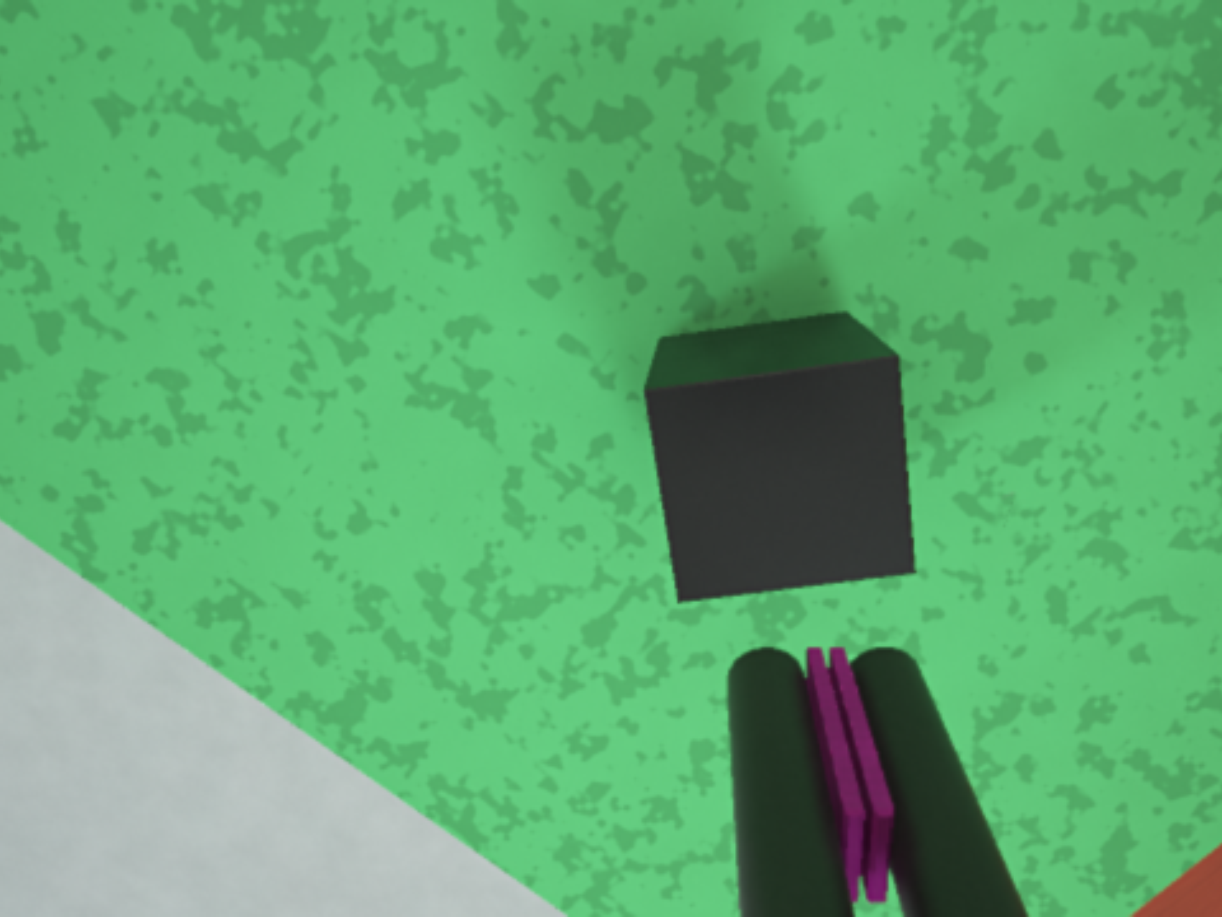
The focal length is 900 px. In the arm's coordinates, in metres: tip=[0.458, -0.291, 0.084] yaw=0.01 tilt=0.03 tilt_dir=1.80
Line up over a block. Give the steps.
Block: at (780, 457)
Where the gripper would land: (773, 480)
Gap right in the picture ~ 0.002 m
Gap up in the picture ~ 0.005 m
Picture right, in the arm's axes = (cos(yaw), sin(yaw)) = (cos(0.01), sin(0.01)) = (1.000, 0.010)
Picture up, in the arm's axes = (-sin(yaw), cos(yaw)) = (-0.010, 1.000)
Move = gap right * picture right + gap up * picture up = 0.002 * (1.000, 0.010) + 0.005 * (-0.010, 1.000) = (0.002, 0.005) m
New position = tip + move = (0.458, -0.291) + (0.002, 0.005) = (0.460, -0.286) m
Distance to move = sqrt(0.002**2 + 0.005**2) = 0.005 m
Lined up already (within 0.02 m)? 0.005 < 0.02, so yes
